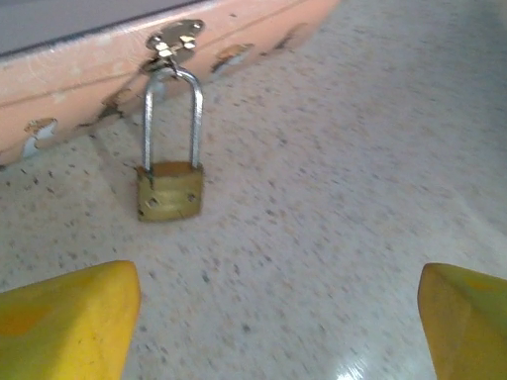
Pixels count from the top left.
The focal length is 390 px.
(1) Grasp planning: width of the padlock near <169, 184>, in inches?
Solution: 1.0 inches
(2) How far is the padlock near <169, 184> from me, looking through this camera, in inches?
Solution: 6.8 inches
